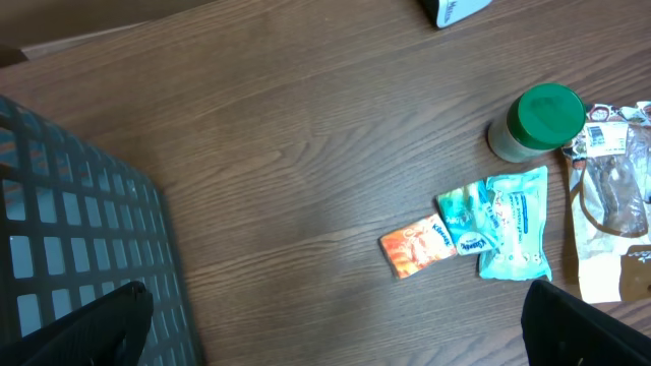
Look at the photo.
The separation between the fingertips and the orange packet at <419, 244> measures 30 cm.
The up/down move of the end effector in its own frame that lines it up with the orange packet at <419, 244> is 15 cm down.
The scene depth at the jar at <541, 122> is 33 cm.
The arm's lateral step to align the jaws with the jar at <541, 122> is 22 cm to the right.
